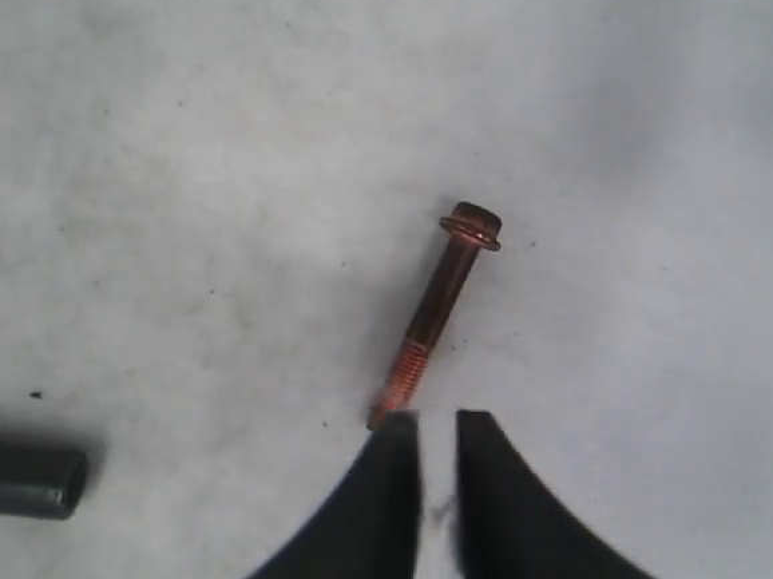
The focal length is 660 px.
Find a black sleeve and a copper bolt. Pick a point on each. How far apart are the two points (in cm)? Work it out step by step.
Black sleeve: pixel (38, 479), depth ≈ 16.8 cm
Copper bolt: pixel (443, 310), depth ≈ 19.6 cm
Gap in the image plane ≈ 11.1 cm
Depth gap = 19.6 − 16.8 = 2.8 cm
Straight-line distance = √(gap in the image plane² + depth gap²) = √(11.1² + 2.8²) = 11.4 cm
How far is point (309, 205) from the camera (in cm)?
19.7
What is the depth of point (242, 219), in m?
0.193
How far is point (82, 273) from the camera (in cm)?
18.4
